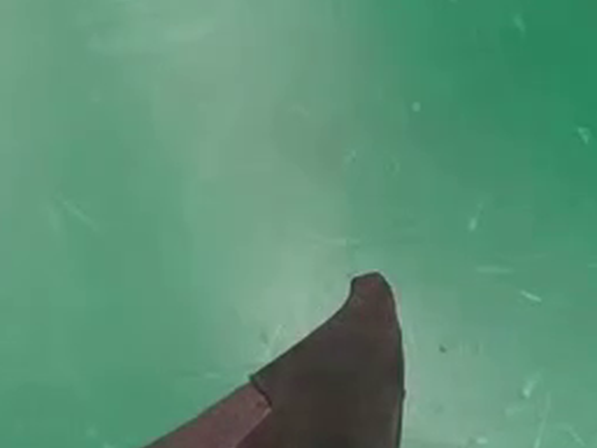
Prompt: At what distance from the camera does point (24,263) appear? Measure in inches.
Response: The depth is 6.2 in.

Prompt: What's the camera depth reading for point (523,73)? Measure in inches.
Response: Estimated at 7.7 in.

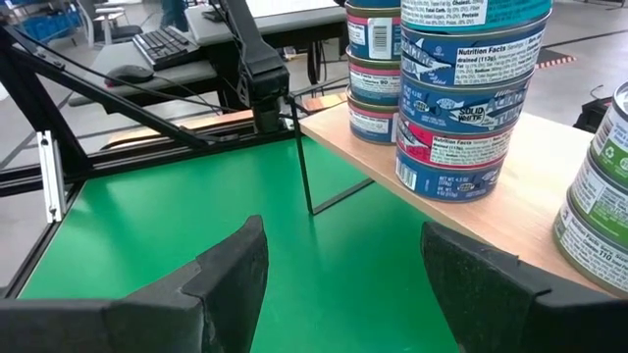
Prompt: At what distance from the camera does point (410,49) appear? Measure in inches.
Response: The depth is 7.8 in.

Prompt: What's the camera depth reading for point (263,172)? Measure in inches.
Response: Estimated at 22.0 in.

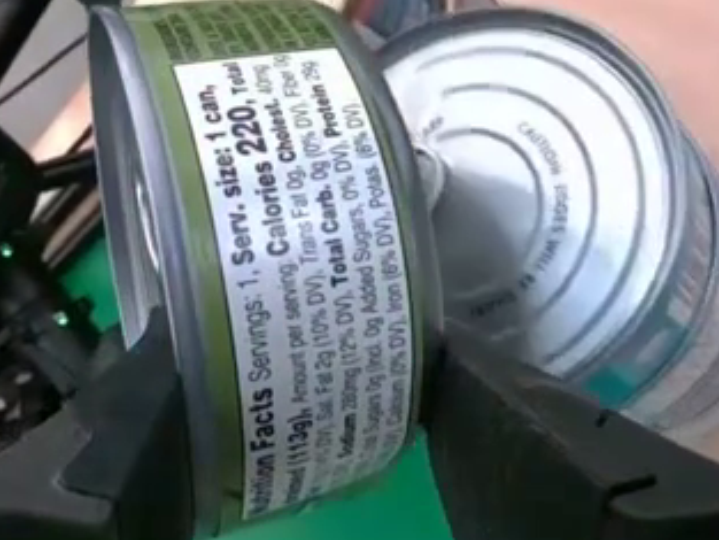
Prompt: At what distance from the camera does point (329,116) appear? Measure in inches.
Response: The depth is 3.7 in.

Prompt: What's the camera depth reading for point (203,207)? Measure in inches.
Response: Estimated at 3.4 in.

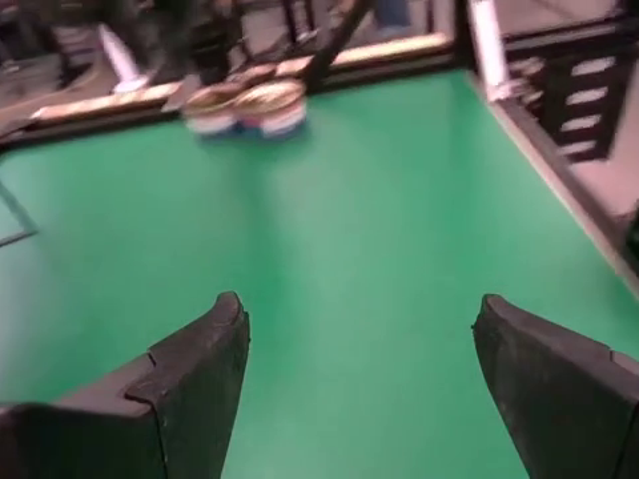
Prompt: At what distance from the camera does point (127,109) appear? Measure in inches.
Response: The depth is 27.3 in.

Prompt: What's the camera depth reading for point (521,136)? Measure in inches.
Response: Estimated at 17.6 in.

